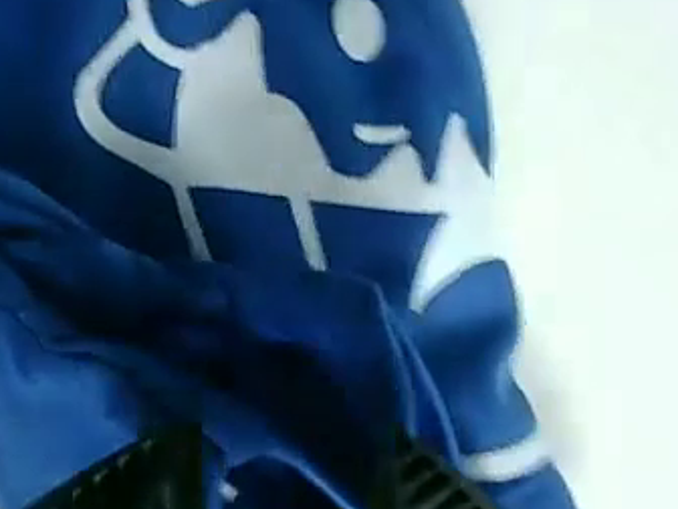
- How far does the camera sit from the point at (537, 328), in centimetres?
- ~19.4cm
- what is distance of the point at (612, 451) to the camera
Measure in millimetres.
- ~208mm
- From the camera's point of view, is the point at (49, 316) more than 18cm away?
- no
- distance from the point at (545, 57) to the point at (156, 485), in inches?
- ~4.5in
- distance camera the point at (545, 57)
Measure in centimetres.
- ~18.2cm
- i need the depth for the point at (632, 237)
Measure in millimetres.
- ~197mm
